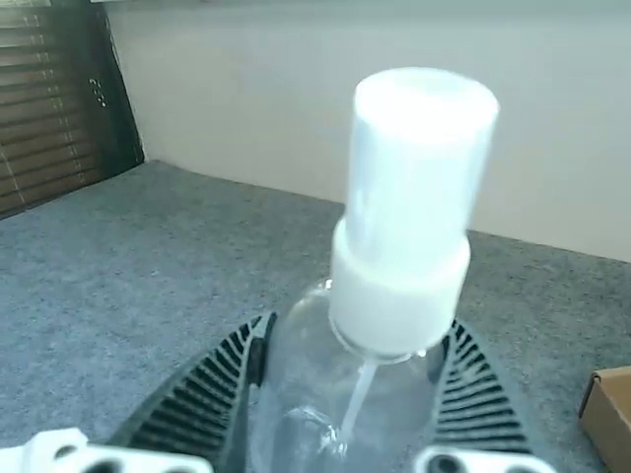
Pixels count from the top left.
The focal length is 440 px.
Tell me the distance from the viewpoint to the point at (294,363). Use centimetres. A rough figure will do. -> About 10 cm.
How far is the point at (222,135) from where the picture was taken, in centimetres? A rough figure will do. -> Maybe 64 cm.
How far apart are the point at (294,363) and the point at (222,135) in real space, point to point, in centimetres? A rough figure will do. -> They're about 58 cm apart.
Camera-to-point at (543,248) range, in centimetres? A rough figure will do. -> Estimated at 44 cm.
